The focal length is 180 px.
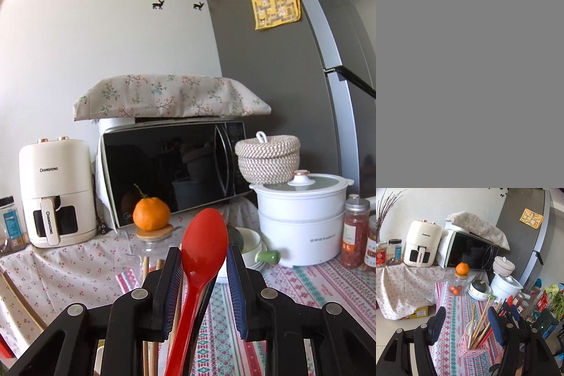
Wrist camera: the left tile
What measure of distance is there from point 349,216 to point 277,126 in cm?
52.4

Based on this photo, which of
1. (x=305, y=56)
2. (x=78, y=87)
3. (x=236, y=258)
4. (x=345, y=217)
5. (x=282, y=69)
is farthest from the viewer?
(x=78, y=87)

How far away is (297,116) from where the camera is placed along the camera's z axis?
2.214 ft

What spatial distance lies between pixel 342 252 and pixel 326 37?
67.0 cm

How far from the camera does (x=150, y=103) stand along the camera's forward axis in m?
0.519

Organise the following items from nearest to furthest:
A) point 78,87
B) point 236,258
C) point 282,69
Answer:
point 236,258 → point 282,69 → point 78,87

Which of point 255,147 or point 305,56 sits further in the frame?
point 305,56

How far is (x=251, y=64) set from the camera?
0.802 meters

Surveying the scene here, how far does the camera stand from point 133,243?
0.584 meters

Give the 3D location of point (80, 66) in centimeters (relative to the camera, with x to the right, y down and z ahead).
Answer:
(-46.9, -51.7, 71.6)

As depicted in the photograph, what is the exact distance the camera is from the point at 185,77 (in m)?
0.562

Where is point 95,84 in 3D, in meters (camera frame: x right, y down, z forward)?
(-0.230, -0.252, 0.444)

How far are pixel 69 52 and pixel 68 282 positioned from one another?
2.932 ft

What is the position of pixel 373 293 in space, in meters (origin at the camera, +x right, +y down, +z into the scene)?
(0.342, 0.197, 0.244)

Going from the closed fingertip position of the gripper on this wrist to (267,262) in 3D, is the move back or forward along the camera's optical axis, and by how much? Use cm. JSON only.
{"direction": "forward", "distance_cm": 26.0}

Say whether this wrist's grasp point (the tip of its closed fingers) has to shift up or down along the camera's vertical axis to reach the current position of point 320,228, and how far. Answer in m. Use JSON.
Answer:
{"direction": "down", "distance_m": 0.044}

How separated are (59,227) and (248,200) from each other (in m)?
0.653

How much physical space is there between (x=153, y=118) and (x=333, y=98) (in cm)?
57.2

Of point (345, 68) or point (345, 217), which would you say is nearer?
point (345, 217)

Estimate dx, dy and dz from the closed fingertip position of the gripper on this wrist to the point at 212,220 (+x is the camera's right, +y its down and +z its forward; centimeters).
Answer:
(0.3, -2.1, -0.4)

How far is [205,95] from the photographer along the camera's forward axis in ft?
1.963

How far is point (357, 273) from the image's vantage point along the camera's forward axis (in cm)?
31.9

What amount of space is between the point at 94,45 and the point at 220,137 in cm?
71.7

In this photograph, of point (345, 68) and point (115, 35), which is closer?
point (345, 68)

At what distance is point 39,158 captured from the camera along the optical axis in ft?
1.543

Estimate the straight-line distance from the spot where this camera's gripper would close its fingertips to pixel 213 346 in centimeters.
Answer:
23.8

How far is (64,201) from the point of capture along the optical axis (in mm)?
504
